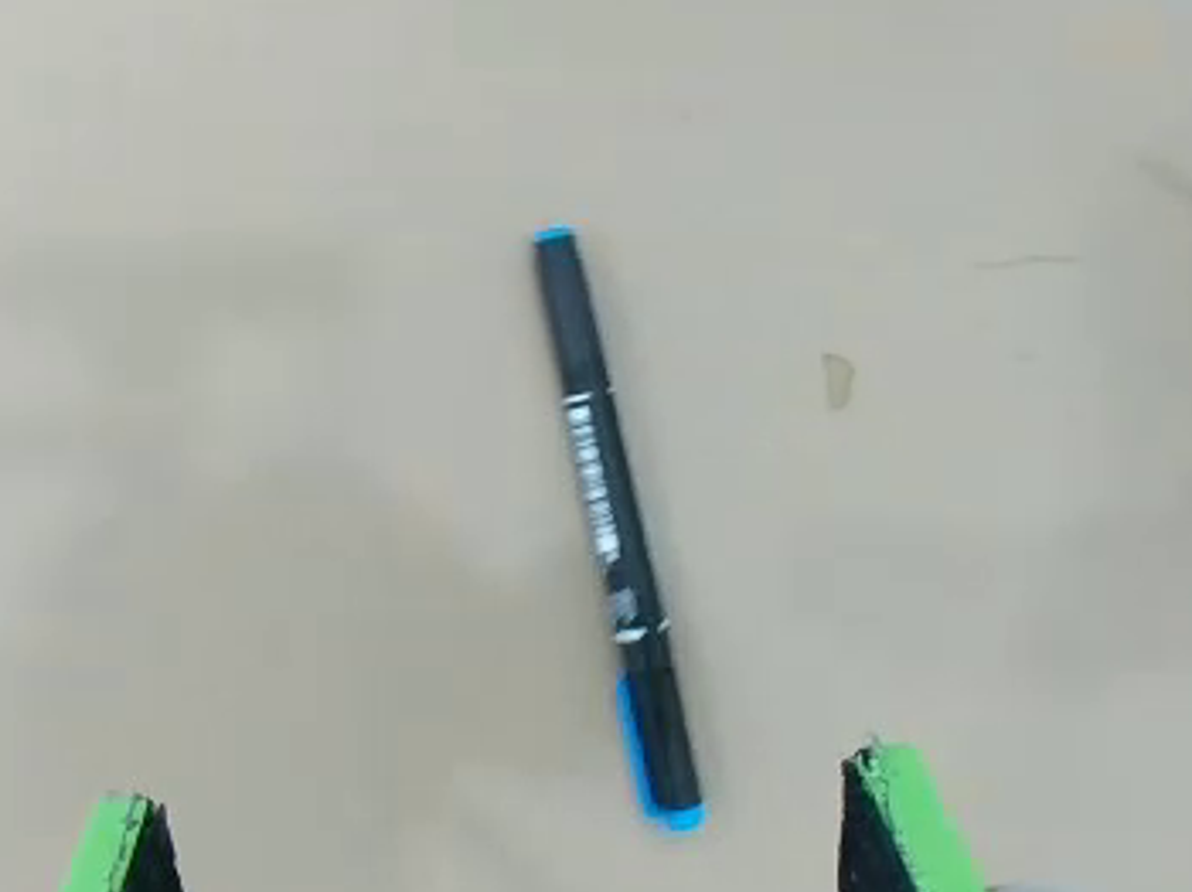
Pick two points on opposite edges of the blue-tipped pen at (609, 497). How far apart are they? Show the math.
Physical size ≈ 13.2 cm
Edges: (554, 228), (677, 829)
Apparent size = √((677 − 554)² + (829 − 228)²) = 613 px
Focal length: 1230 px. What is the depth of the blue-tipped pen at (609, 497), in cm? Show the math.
Depth = focal length × physical size ÷ apparent size = 1230 × 13.2 ÷ 613 = 26.5 cm
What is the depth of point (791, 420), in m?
0.264
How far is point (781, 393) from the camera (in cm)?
26.4
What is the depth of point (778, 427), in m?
0.264
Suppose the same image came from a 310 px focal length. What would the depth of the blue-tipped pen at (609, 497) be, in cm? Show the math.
Depth = focal length × physical size ÷ apparent size = 310 × 13.2 ÷ 613 = 6.7 cm
